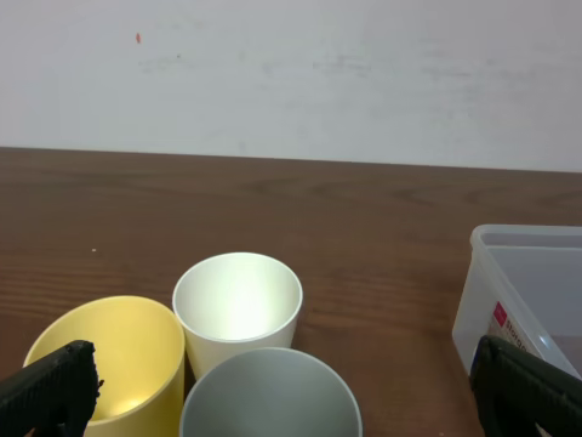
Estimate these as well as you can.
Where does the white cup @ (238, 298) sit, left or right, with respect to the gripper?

left

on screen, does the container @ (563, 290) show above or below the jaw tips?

above

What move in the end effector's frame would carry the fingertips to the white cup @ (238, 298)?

2.6 cm left, 9.7 cm down, 15.1 cm forward

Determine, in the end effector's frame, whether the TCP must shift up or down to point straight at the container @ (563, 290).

down

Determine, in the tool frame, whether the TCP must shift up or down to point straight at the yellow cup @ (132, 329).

down

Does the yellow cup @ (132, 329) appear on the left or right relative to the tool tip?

left

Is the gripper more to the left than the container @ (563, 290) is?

yes

